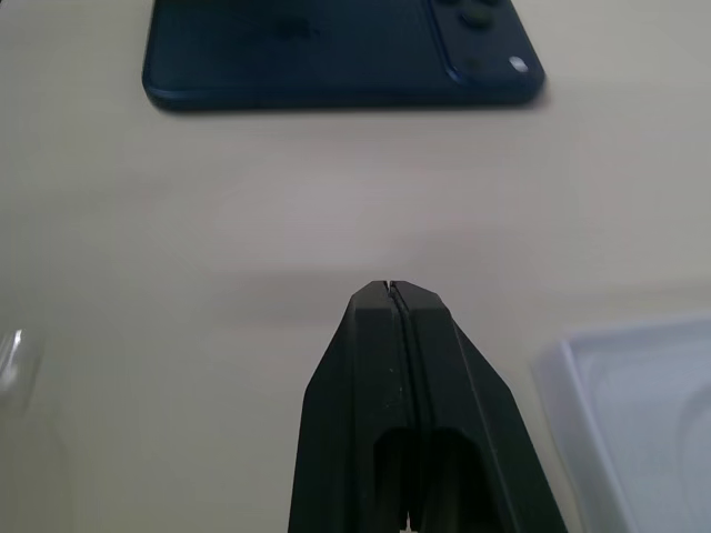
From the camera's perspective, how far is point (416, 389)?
0.205 ft

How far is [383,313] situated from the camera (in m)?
0.076

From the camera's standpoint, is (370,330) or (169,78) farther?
(169,78)

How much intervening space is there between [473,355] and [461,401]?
11mm

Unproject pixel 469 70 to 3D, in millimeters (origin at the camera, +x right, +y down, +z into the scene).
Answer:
(48, -78, 175)

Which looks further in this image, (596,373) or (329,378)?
(596,373)

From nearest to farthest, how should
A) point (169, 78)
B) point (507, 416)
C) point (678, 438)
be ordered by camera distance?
point (507, 416)
point (678, 438)
point (169, 78)

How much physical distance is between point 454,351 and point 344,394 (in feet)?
0.060

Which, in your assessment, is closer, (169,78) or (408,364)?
(408,364)

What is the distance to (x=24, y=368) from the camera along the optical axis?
0.392 feet

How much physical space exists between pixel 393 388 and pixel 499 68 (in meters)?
0.159

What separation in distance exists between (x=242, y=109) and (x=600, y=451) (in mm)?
162

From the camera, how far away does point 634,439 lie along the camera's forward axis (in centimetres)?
11.6

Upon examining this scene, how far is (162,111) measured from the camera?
0.169m

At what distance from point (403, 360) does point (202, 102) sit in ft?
0.464

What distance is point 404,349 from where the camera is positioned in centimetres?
6.9

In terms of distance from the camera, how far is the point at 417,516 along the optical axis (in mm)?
63

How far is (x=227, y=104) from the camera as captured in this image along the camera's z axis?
168mm

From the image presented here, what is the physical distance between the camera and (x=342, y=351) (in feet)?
0.234

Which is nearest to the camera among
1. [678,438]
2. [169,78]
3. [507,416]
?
[507,416]

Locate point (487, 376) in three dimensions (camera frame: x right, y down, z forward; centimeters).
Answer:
(2.1, 1.7, 6.6)

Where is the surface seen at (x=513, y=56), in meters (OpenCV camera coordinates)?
(0.068, -0.087, 0.180)
